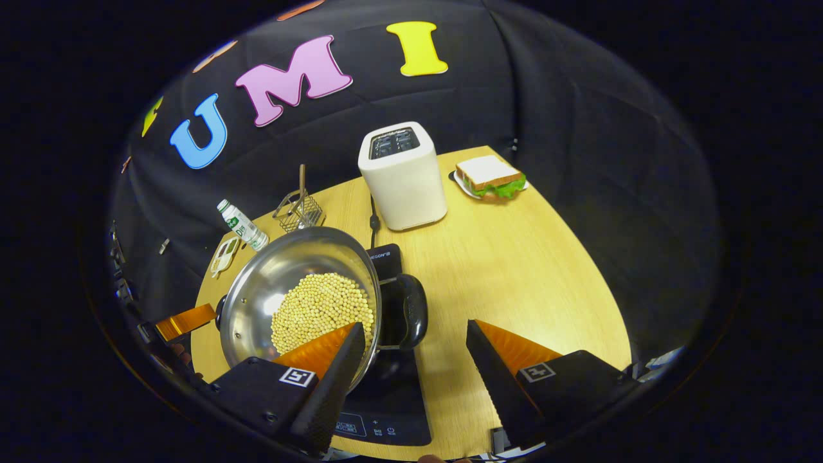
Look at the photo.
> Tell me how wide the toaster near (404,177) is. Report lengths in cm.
11.3
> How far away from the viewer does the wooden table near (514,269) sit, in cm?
27.4
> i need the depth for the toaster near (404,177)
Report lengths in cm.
29.5
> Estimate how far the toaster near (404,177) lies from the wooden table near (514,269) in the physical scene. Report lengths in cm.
22.4
